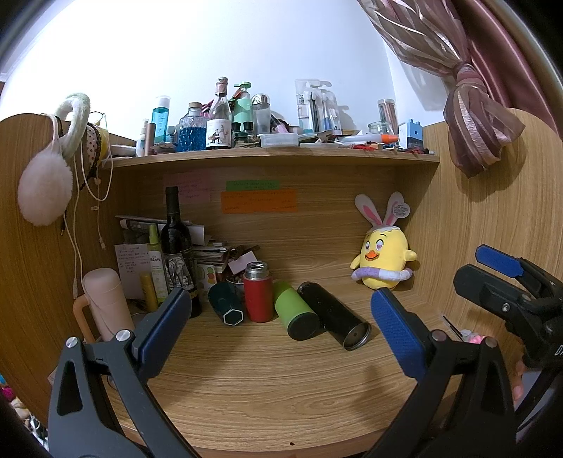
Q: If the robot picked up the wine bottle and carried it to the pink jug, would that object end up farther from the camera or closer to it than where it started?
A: closer
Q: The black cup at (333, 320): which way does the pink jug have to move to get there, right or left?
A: right
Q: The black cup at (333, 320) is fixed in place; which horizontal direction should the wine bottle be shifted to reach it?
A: right
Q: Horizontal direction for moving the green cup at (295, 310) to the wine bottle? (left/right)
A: left
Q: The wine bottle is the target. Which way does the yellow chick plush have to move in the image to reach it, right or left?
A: left
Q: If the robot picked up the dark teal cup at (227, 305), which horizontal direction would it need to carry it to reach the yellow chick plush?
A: right
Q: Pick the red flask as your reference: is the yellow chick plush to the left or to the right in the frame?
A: right
